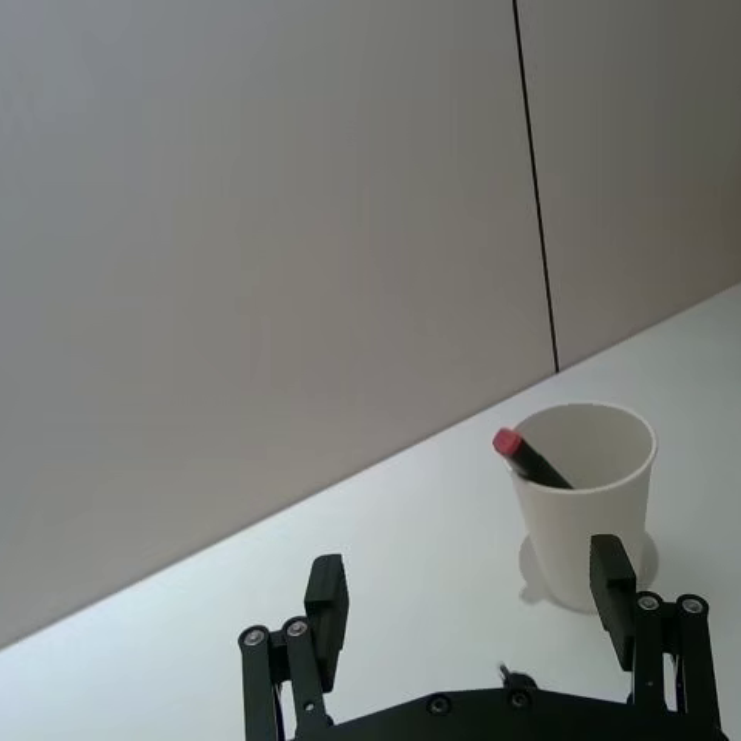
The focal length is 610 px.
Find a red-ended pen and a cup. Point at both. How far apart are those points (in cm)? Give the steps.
Red-ended pen: pixel (528, 463), depth ≈ 34.1 cm
Cup: pixel (601, 446), depth ≈ 38.6 cm
Offset across the image ≈ 5.3 cm
Depth offset = 38.6 - 34.1 = 4.5 cm
Distance = √(offset across the image² + depth offset²) = √(5.3² + 4.5²) = 7.0 cm
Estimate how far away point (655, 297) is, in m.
0.686
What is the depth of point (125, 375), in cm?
42.9
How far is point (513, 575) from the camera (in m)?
0.438
